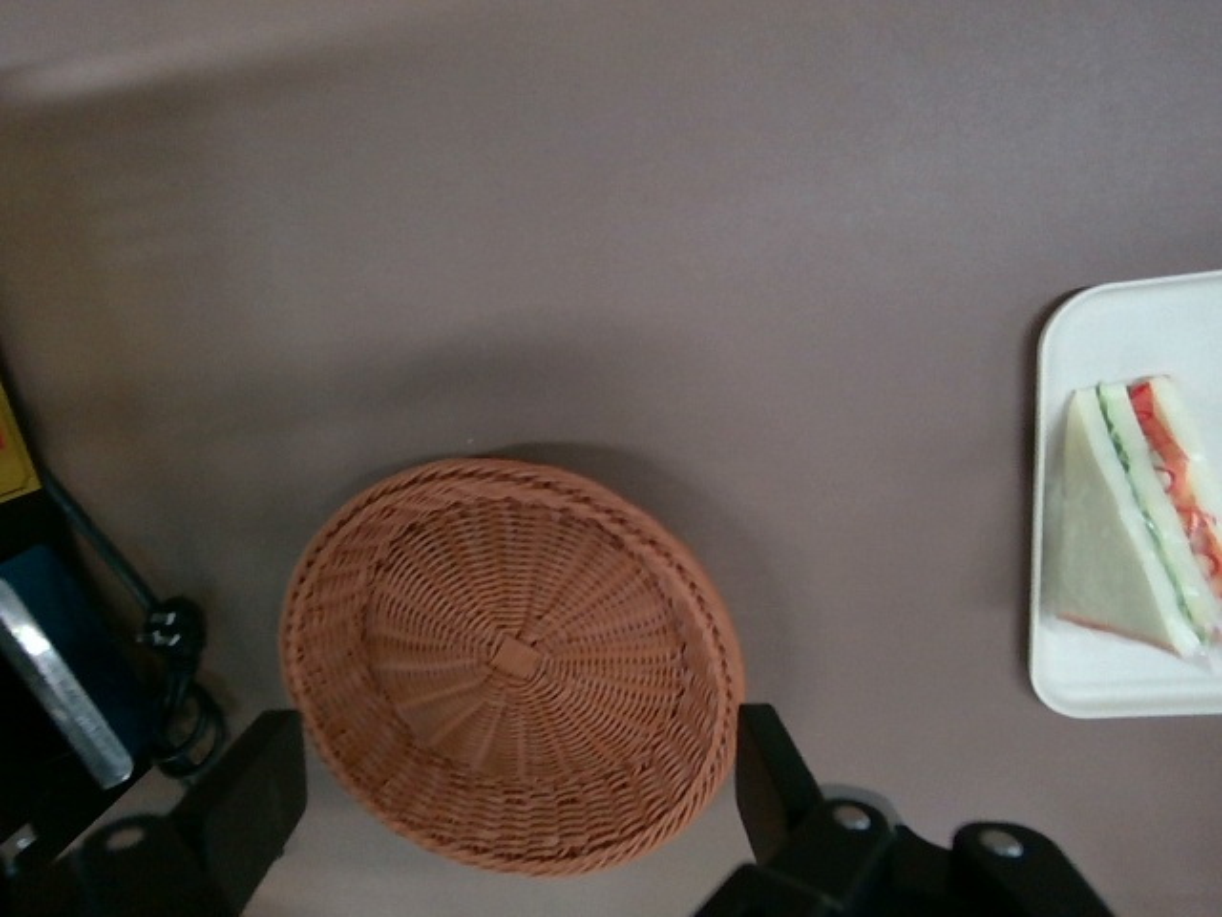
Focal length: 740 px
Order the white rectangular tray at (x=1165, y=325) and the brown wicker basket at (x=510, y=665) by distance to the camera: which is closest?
The white rectangular tray
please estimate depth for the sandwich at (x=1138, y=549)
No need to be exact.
362 millimetres
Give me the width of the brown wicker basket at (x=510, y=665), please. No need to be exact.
287 millimetres
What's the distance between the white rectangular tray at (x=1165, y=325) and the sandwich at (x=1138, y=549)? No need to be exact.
126 millimetres
